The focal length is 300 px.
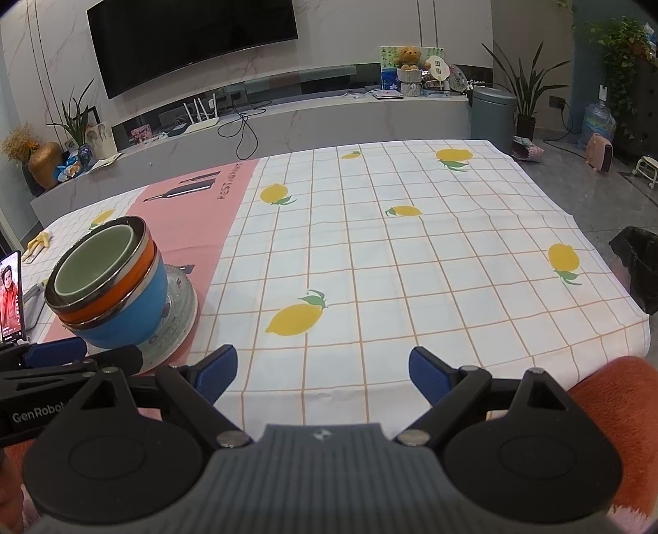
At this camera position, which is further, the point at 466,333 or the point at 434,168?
the point at 434,168

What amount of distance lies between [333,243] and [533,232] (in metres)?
0.281

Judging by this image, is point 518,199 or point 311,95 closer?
point 518,199

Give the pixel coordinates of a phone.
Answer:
(10, 296)

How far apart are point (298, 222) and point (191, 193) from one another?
28.4 centimetres

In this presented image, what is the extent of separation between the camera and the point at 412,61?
1374 mm

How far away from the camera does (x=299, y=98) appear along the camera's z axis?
1.606 m

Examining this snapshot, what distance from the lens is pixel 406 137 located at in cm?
152.0

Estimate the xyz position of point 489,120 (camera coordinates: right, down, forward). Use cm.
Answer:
(83.7, -79.0, 125.4)

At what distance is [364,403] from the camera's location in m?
0.227

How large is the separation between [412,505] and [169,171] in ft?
6.256

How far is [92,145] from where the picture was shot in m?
1.544

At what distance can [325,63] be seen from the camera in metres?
1.460

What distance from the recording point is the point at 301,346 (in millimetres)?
277

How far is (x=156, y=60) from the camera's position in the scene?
4.088ft

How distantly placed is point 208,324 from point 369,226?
0.235m

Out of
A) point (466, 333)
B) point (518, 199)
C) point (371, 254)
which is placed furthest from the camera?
point (518, 199)

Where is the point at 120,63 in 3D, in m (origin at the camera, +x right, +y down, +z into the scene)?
(-1.218, -1.277, 1.202)
